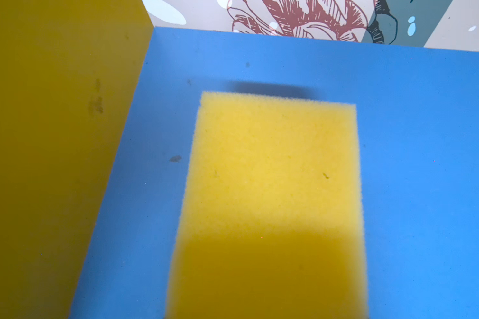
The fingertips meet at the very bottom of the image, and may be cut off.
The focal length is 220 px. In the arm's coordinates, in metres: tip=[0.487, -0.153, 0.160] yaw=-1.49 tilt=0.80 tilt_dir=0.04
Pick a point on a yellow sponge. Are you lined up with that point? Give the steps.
Yellow sponge: at (270, 232)
Going straight down, the gripper lands at: (262, 311)
Gap right in the image ~ 0.001 m
Gap up in the image ~ 0.028 m
Image right, in the arm's axes = (cos(yaw), sin(yaw)) = (cos(-1.49), sin(-1.49)) = (0.081, -0.997)
Image up, in the arm's axes = (-sin(yaw), cos(yaw)) = (0.997, 0.081)
Move = gap right * image right + gap up * image up = 0.001 * (0.081, -0.997) + 0.028 * (0.997, 0.081) = (0.028, 0.001) m
Target = tip + move = (0.487, -0.153) + (0.028, 0.001) = (0.515, -0.152) m
Length of the move = sqrt(0.028**2 + 0.001**2) = 0.028 m
Lined up (within 0.02 m)? 0.028 >= 0.02, so no
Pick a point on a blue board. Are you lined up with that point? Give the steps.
Blue board: at (458, 199)
Going straight down, the gripper lands at: (262, 311)
Gap right in the image ~ 0.105 m
Gap up in the image ~ 0.049 m
Image right, in the arm's axes = (cos(yaw), sin(yaw)) = (cos(-1.49), sin(-1.49)) = (0.081, -0.997)
Image up, in the arm's axes = (-sin(yaw), cos(yaw)) = (0.997, 0.081)
Move = gap right * image right + gap up * image up = 0.105 * (0.081, -0.997) + 0.049 * (0.997, 0.081) = (0.057, -0.101) m
Target = tip + move = (0.487, -0.153) + (0.057, -0.101) = (0.544, -0.254) m
Length of the move = sqrt(0.057**2 + (-0.101)**2) = 0.116 m
Lined up (within 0.02 m)? 0.116 >= 0.02, so no
